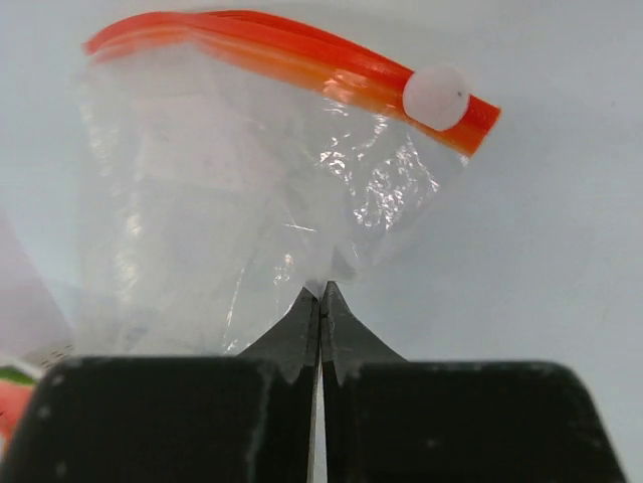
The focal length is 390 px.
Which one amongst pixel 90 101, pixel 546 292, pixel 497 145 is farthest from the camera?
pixel 90 101

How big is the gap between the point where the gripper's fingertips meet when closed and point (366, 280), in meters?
0.094

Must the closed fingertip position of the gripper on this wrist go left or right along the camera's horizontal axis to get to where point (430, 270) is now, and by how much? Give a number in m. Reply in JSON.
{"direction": "right", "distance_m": 0.059}

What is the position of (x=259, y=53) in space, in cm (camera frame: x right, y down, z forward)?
(-3.1, -9.1, 18.6)

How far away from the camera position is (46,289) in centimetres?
52.3

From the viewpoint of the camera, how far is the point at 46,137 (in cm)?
33.2

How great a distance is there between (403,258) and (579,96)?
10.9 centimetres

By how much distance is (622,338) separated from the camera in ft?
0.603

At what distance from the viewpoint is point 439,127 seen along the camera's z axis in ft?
0.542

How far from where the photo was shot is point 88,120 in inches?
11.42

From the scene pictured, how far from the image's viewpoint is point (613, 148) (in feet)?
0.487

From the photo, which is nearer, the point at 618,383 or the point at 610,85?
the point at 610,85

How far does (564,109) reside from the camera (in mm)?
150

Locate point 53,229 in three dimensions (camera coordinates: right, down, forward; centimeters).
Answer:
(-29.1, -1.6, 41.6)

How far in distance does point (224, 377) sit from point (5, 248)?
0.596 m

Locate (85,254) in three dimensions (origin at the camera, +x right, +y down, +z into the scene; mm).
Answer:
(-238, 9, 387)

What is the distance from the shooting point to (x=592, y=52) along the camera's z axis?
0.138 meters

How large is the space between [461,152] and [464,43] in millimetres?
44

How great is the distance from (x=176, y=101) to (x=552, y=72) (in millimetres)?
193

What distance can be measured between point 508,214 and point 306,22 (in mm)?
128

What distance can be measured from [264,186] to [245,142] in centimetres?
2.6

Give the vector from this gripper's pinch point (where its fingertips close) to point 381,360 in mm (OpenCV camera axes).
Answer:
(13, 5, -74)

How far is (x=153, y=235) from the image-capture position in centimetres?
29.4

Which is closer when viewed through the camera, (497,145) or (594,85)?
(594,85)

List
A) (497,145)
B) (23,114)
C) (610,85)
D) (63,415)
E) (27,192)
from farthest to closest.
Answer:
(27,192) → (23,114) → (497,145) → (610,85) → (63,415)

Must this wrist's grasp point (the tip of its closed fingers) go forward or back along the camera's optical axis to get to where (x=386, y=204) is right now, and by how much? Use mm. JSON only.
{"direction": "forward", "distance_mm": 50}
